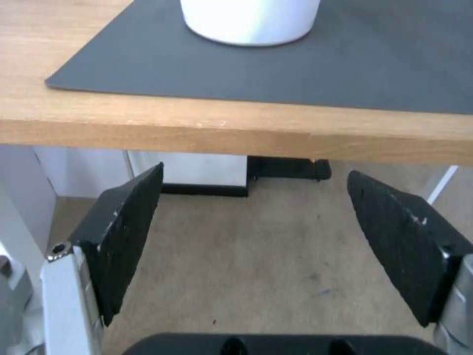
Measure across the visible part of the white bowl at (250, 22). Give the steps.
Actual span ≈ 16.8 cm
Edge pixels: (185, 22), (313, 22)
Apparent span = 313 − 185 = 128 px
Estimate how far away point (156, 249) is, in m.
1.063
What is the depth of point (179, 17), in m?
0.359
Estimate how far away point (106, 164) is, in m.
1.148
